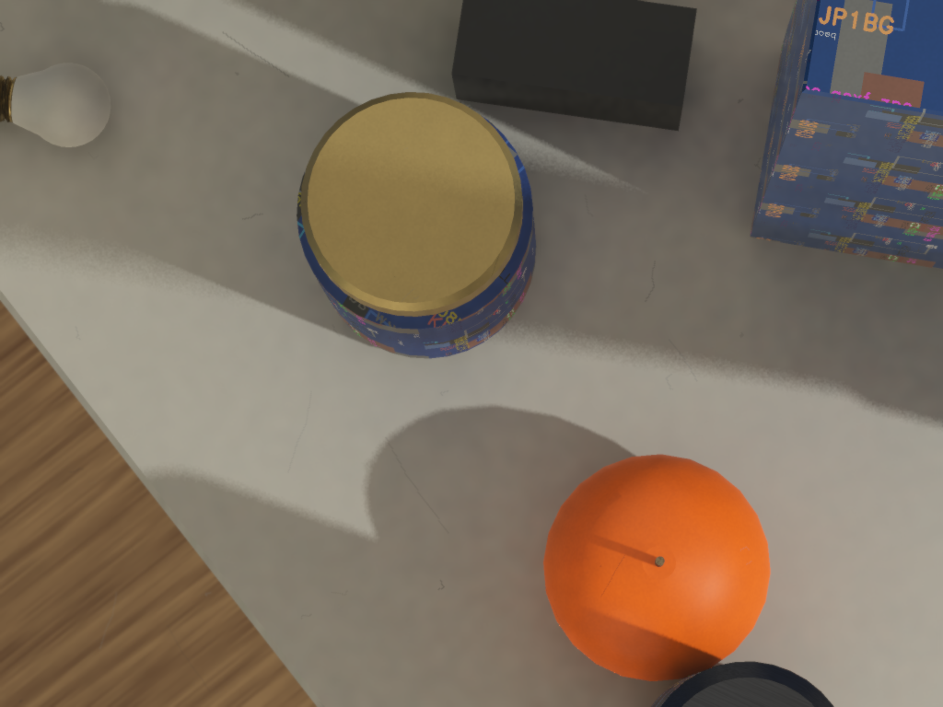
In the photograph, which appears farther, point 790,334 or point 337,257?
point 790,334

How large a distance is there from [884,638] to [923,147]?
21.2cm

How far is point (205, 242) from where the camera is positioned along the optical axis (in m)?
0.954

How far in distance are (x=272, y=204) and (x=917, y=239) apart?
0.633ft

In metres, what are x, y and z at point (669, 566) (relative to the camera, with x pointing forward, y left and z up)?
(0.879, -0.054, -0.059)

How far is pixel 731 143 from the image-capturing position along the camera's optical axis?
0.952 m

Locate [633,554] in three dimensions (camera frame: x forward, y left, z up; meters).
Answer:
(0.881, -0.044, -0.055)

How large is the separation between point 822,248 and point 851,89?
0.218m

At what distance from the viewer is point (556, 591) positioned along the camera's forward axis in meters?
0.896

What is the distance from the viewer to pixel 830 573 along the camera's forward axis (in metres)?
0.937

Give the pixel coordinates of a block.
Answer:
(576, 58)

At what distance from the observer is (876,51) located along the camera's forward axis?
73.0 cm

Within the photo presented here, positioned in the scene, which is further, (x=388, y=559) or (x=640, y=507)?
(x=388, y=559)

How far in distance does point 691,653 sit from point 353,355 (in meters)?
0.140

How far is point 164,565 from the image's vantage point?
1748 millimetres

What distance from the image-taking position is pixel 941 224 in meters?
0.869

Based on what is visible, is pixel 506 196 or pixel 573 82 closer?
pixel 506 196

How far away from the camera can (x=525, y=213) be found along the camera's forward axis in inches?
34.34
